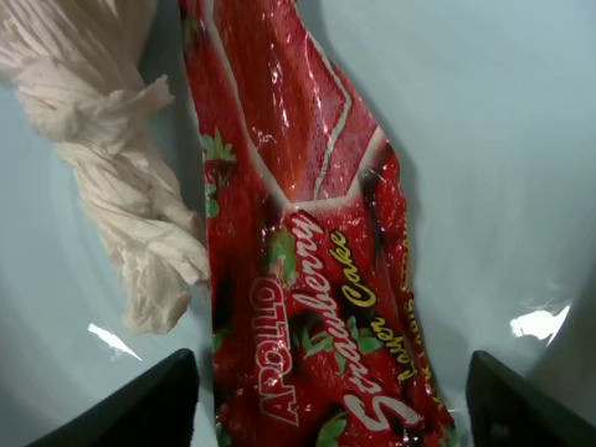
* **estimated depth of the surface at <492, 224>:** 93 millimeters
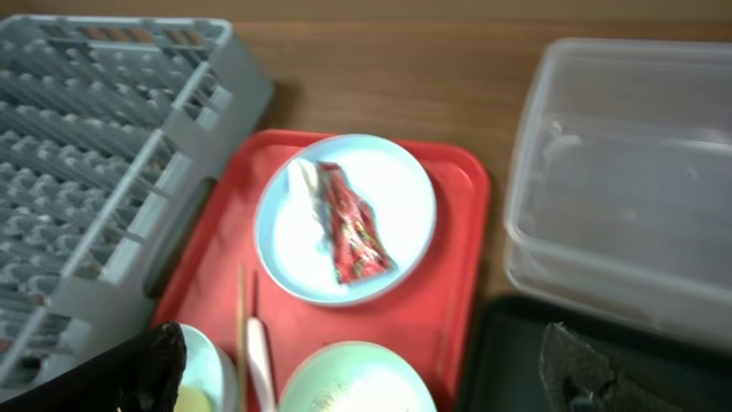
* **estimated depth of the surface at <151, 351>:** 80 millimeters
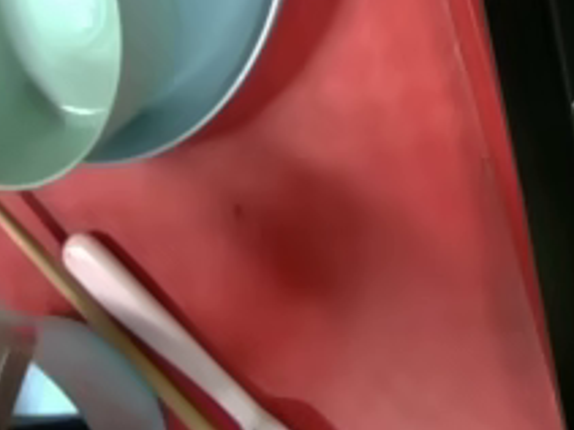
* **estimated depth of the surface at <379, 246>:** 315 millimeters
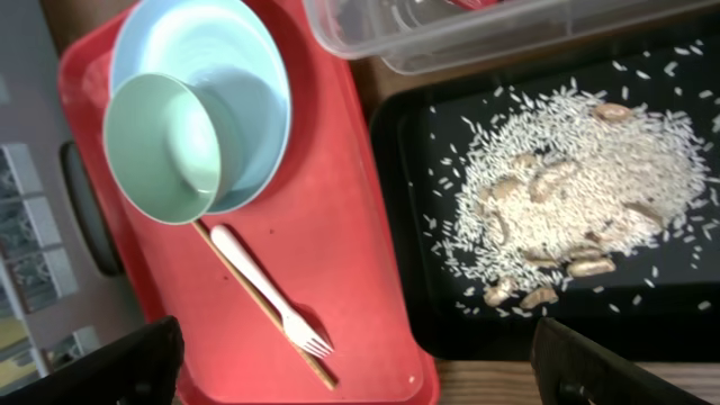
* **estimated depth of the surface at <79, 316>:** 360 millimeters
